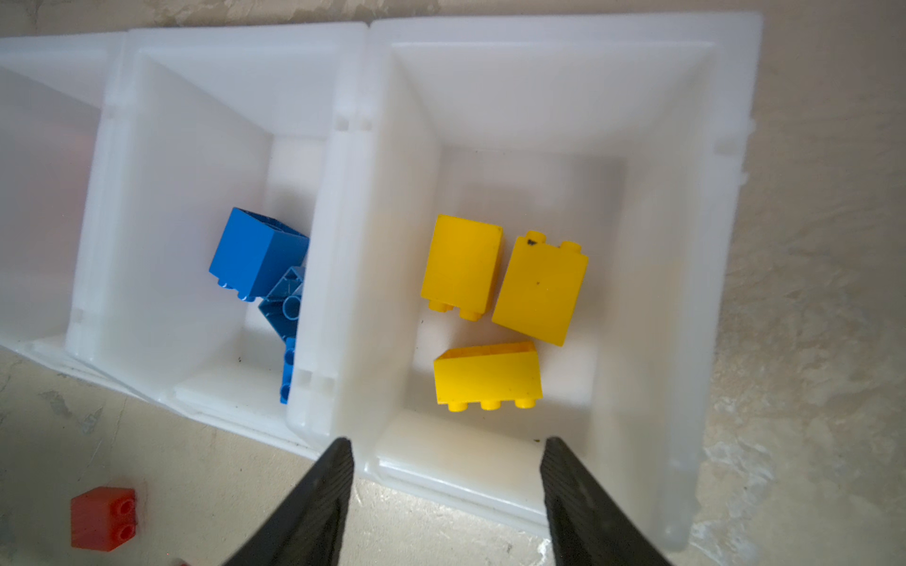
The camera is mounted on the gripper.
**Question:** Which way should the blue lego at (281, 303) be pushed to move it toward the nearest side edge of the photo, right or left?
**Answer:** left

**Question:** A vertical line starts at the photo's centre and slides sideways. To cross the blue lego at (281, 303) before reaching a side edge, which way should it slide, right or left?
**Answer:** left

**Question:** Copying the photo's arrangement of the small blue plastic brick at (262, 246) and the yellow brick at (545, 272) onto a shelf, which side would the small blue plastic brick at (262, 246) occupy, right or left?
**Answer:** left

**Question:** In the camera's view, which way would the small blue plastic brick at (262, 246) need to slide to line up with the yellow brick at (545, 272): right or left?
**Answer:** right

